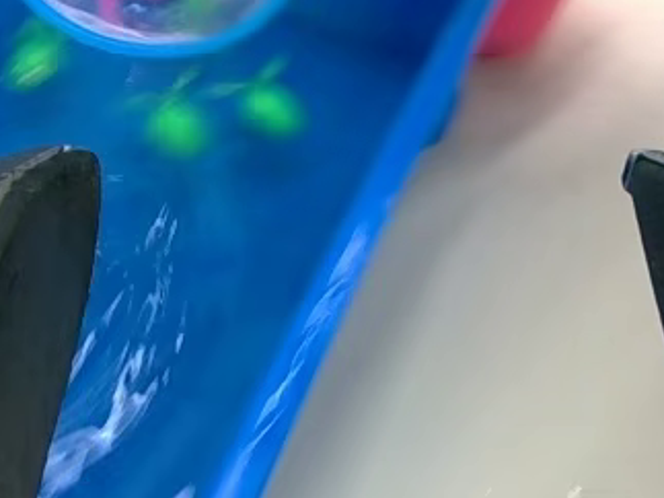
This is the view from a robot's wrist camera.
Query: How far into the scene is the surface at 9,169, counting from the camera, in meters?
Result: I'd say 0.08 meters.
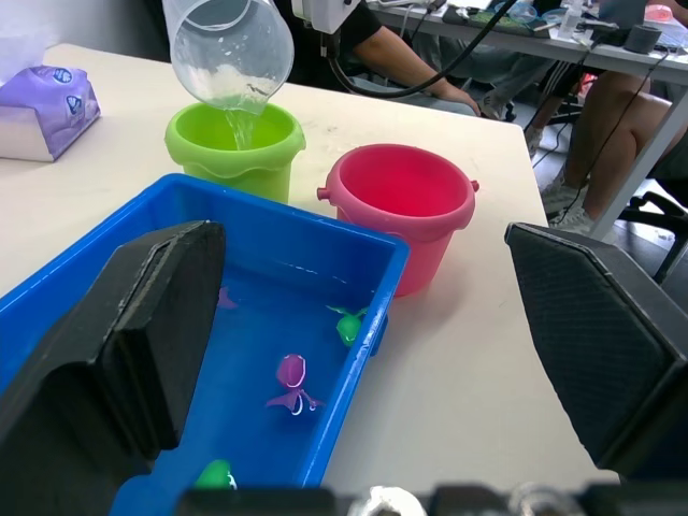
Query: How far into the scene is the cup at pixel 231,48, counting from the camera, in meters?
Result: I'd say 0.34 meters.
